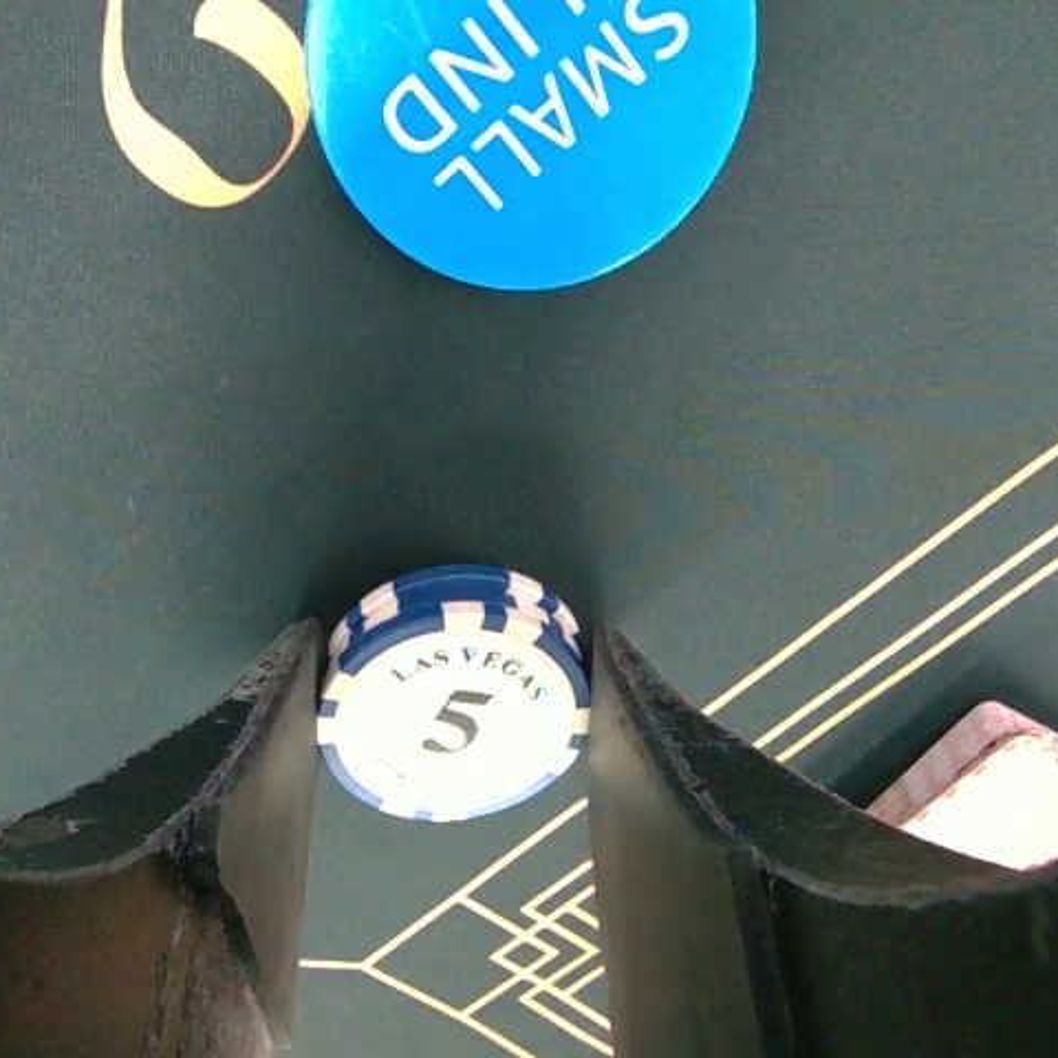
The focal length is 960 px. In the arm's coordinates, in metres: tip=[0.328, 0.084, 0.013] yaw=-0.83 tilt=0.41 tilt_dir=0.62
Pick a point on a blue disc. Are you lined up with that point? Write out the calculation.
Blue disc: pixel (523, 120)
Spot straight below the gripper: (458, 649)
Gap right in the image ~ 0.006 m
Gap up in the image ~ 0.077 m
Image right, in the arm's axes = (cos(yaw), sin(yaw)) = (cos(-0.83), sin(-0.83)) = (0.675, -0.738)
Image up, in the arm's axes = (-sin(yaw), cos(yaw)) = (0.738, 0.675)
Move = gap right * image right + gap up * image up = 0.006 * (0.675, -0.738) + 0.077 * (0.738, 0.675) = (0.061, 0.048) m
Target = tip + move = (0.328, 0.084) + (0.061, 0.048) = (0.389, 0.132) m
Distance to move = sqrt(0.061**2 + 0.048**2) = 0.078 m
Lined up (within 0.02 m)? 0.078 >= 0.02, so no
